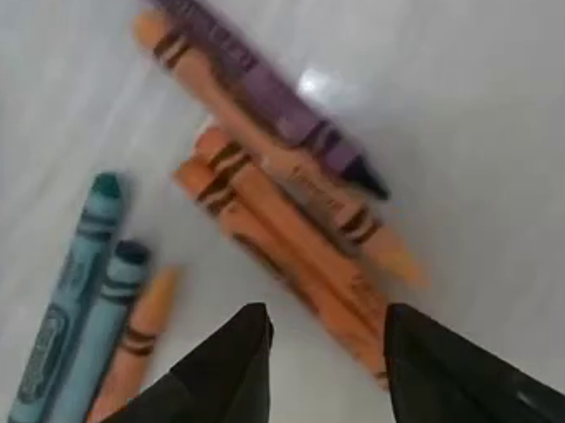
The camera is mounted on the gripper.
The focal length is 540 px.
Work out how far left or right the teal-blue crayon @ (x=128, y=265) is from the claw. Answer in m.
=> 0.046 m to the left
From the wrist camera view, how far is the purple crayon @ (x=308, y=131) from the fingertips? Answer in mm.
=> 43 mm
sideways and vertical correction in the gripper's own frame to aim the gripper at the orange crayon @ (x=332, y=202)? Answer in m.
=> 0.002 m to the right / 0.022 m up
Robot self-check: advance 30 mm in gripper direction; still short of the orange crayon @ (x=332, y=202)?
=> No
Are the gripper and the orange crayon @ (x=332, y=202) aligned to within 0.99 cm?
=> No
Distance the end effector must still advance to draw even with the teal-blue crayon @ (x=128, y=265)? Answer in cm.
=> 2.3 cm
